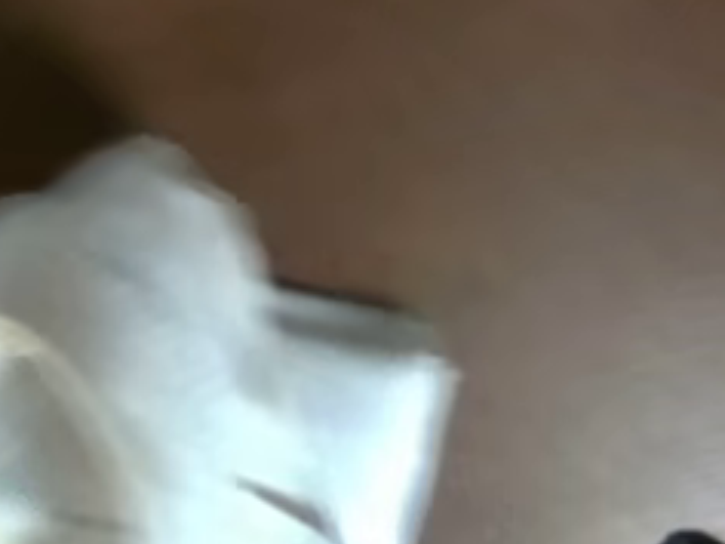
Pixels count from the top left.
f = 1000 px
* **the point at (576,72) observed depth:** 20.7 cm
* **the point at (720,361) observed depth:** 22.6 cm
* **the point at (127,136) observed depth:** 19.4 cm
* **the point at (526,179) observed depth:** 21.0 cm
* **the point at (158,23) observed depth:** 19.1 cm
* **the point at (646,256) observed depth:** 21.8 cm
